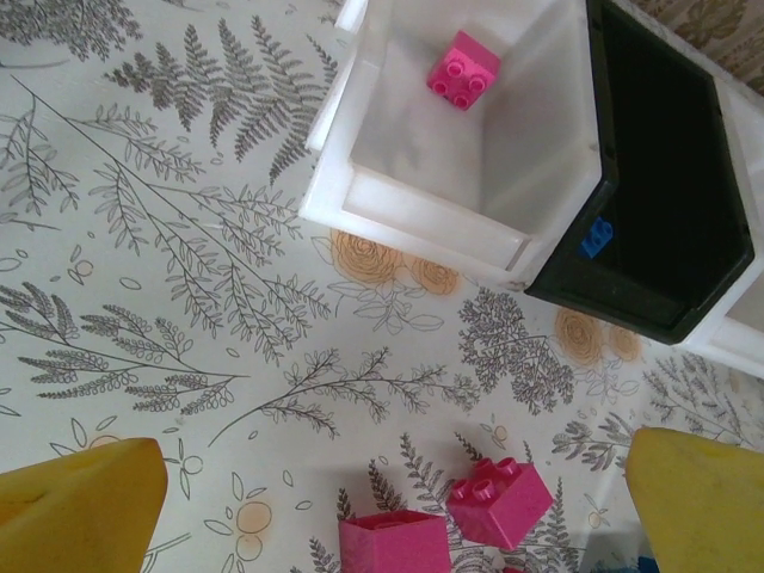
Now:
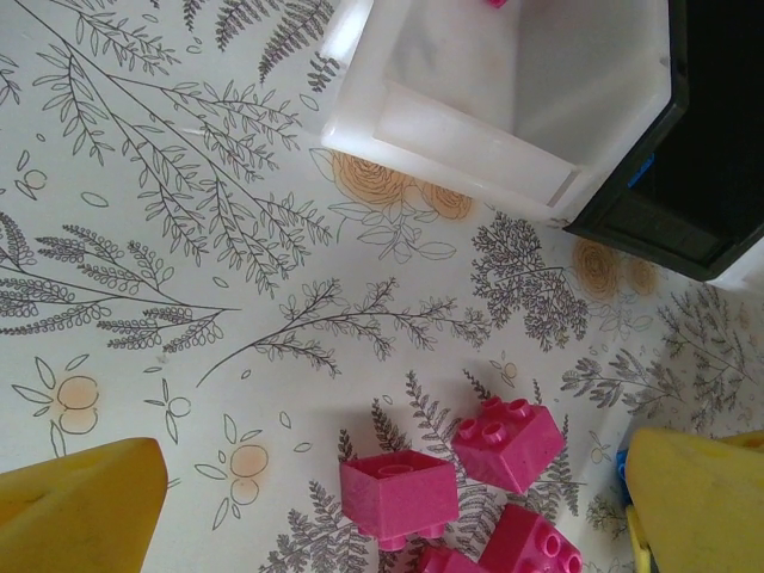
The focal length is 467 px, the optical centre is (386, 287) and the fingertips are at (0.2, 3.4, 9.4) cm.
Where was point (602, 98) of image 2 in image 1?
[549, 180]
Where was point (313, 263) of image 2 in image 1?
[314, 335]
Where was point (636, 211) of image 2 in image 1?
[591, 276]
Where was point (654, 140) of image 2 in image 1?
[594, 211]
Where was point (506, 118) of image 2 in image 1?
[474, 200]
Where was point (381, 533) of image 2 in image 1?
out of view
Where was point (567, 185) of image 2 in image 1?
[521, 252]
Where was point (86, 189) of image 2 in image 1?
[124, 275]
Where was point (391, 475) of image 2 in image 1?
[385, 527]
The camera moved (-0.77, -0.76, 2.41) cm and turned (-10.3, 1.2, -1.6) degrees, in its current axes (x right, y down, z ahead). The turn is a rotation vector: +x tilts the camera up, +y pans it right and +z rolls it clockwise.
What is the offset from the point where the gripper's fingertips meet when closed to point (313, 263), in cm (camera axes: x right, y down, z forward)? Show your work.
Same point in image 1: (314, 335)
Lens distortion: small
Without the rotation = (314, 335) rotated by (10.3, -1.2, 1.6) degrees = (304, 249)
Parallax in y = 249 - 263 = -14 px
Pixels from centre = 249 - 287 = -38 px
Depth = (focal length * move down - pixels from centre * move ahead) / parallax = (467 * (-0.76) - (-38) * 2.41) / (-14) = (-354.92 - (-91.58)) / (-14) = -263.34 / (-14) = 18.8 cm
Right of the camera = (x - centre x) * depth / focal length = (313 - 386) * 18.8 / 467 = -2.9 cm
Down from the camera = (y - centre y) * depth / focal length = (263 - 287) * 18.8 / 467 = -1.0 cm
Offset = (right, down, depth) - fingertips = (-2.9, -1.0, 18.8) - (0.2, 3.4, 9.4) = (-3.1, -4.4, 9.4) cm
Would closing now pinch that exact spot? no
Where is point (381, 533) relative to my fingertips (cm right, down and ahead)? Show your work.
Same point in image 1: out of view, so can't triangulate
Estimated depth: about 15.0 cm
Right of the camera = (x - centre x) * depth / focal length = (381 - 386) * 15.0 / 467 = -0.2 cm
Down from the camera = (y - centre y) * depth / focal length = (533 - 287) * 15.0 / 467 = 7.9 cm
Offset = (right, down, depth) - fingertips = (-0.2, 7.9, 15.0) - (0.2, 3.4, 9.4) = (-0.4, 4.5, 5.6) cm
Would closing now pinch that exact spot? no
